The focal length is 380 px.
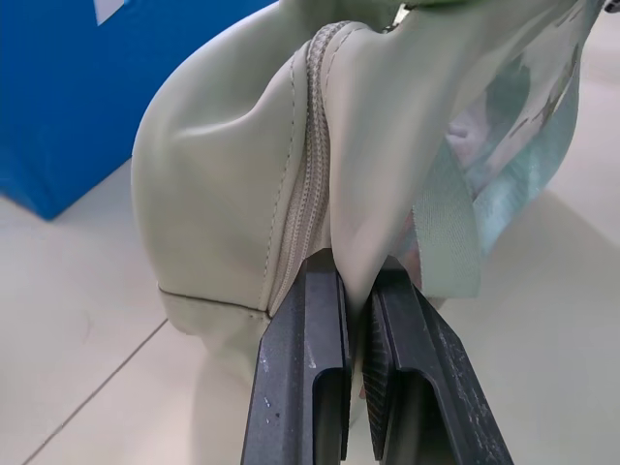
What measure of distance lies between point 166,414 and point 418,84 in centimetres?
19.1

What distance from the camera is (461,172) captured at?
0.339 ft

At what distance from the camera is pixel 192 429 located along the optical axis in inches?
7.27

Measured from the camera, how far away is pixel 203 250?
0.118 m

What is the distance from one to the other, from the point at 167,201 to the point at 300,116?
0.048m

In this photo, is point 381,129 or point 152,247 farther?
point 152,247

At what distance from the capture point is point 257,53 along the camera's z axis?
0.360ft

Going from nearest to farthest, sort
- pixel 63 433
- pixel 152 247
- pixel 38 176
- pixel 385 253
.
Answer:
pixel 385 253 < pixel 152 247 < pixel 63 433 < pixel 38 176

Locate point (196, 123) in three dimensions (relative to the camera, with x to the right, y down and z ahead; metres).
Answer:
(-0.032, -0.031, 0.106)

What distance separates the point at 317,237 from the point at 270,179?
20 mm

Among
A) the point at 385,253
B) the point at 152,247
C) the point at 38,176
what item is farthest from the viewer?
the point at 38,176

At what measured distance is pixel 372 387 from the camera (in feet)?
0.232

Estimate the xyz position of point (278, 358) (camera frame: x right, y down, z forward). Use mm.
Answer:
(-5, 21, 63)

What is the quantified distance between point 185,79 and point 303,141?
0.142ft

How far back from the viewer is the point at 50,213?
25.8 cm

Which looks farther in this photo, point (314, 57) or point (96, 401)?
point (96, 401)

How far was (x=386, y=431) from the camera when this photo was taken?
6.6 cm

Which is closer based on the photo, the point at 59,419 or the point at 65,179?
the point at 59,419

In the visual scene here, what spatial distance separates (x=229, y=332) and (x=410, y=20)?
0.110 meters

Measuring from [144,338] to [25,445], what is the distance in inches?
2.76

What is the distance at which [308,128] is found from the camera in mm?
92

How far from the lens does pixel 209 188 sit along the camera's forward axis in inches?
4.19

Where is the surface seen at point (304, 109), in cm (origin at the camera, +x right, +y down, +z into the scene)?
(-0.1, -3.0, 9.0)
